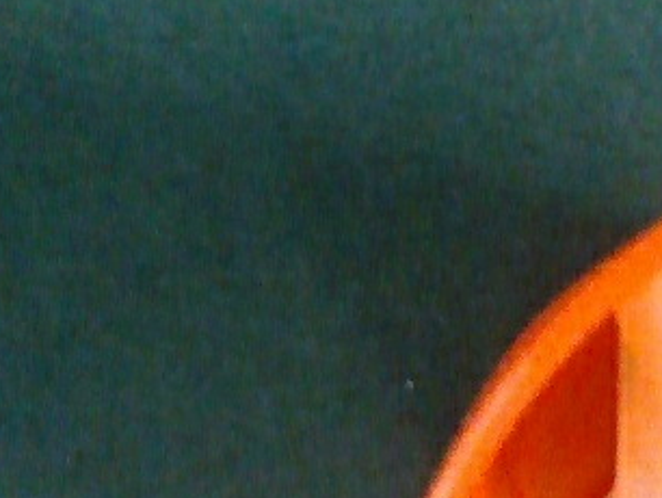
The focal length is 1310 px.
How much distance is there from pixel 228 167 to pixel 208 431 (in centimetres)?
3.1

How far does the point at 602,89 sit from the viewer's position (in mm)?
151

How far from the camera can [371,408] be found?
0.504 feet

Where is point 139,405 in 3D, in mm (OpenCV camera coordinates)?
(-22, 18, 155)

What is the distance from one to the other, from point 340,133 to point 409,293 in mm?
20

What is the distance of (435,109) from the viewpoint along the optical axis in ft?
0.50

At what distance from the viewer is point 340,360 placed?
0.505ft

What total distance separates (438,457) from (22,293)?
0.05 m

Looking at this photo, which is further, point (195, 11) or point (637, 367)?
point (195, 11)

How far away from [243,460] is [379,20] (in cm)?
5.4

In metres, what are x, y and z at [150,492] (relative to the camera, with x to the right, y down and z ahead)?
(-0.021, 0.028, 0.155)

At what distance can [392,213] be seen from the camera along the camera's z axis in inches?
6.03

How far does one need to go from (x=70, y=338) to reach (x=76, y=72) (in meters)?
0.03

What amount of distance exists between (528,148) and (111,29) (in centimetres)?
5.1

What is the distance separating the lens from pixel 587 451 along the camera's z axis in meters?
0.15

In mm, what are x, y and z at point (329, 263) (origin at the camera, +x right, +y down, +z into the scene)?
(0, 2, 154)

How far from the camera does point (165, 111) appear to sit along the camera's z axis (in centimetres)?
15.4

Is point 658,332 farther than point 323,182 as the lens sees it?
No

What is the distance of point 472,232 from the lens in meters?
0.15

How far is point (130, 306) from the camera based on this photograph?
6.10 inches
